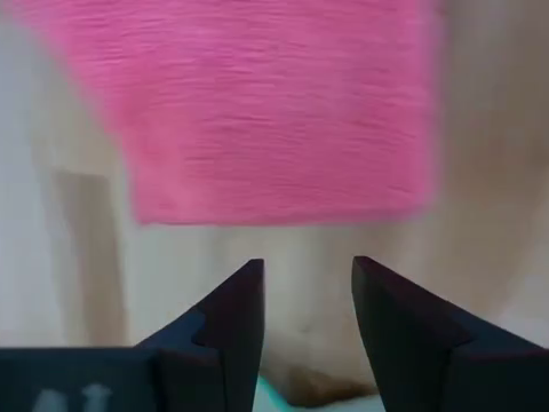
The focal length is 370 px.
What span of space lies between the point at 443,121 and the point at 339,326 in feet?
0.335

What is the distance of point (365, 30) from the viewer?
121mm

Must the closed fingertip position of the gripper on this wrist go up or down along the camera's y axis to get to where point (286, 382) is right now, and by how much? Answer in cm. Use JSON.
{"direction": "down", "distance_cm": 7.5}

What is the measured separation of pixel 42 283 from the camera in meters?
0.210

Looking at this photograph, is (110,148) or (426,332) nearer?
(426,332)

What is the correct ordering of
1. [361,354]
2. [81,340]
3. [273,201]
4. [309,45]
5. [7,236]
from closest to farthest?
[309,45] → [273,201] → [361,354] → [7,236] → [81,340]

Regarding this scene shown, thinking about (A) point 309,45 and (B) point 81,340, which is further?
(B) point 81,340

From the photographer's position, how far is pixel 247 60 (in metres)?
0.131

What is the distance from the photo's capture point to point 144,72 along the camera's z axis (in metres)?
0.141

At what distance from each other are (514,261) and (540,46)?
0.257 feet

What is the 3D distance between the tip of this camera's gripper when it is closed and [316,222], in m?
0.049

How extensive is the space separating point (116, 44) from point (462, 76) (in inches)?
4.94

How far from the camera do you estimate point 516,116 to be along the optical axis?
0.412ft

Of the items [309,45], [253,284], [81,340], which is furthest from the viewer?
[81,340]

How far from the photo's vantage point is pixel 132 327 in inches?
8.17

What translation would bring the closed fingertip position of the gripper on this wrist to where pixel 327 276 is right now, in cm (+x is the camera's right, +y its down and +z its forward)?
(1.4, 1.2, 5.7)

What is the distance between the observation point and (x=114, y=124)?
0.155 m

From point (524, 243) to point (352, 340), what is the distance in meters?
0.085

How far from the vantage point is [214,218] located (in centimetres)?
16.2

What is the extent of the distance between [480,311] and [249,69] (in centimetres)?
13.7

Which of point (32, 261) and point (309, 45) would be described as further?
point (32, 261)

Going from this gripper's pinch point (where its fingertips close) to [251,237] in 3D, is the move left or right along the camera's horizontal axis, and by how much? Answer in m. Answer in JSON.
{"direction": "left", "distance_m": 0.020}

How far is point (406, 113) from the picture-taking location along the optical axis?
0.421 ft

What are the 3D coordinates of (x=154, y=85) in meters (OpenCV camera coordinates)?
(-0.046, -0.046, 0.142)

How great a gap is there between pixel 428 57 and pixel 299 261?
95 millimetres

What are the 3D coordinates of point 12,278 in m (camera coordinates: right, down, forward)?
(-0.154, 0.043, 0.214)

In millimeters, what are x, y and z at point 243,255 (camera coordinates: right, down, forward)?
(-15, 23, 172)
